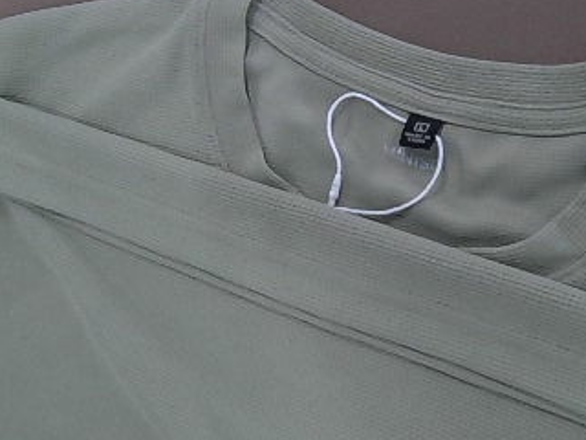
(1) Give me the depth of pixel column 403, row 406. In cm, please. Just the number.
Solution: 34.3
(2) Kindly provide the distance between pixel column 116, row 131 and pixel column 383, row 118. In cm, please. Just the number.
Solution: 12.8
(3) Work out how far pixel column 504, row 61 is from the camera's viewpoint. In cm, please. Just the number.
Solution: 32.5
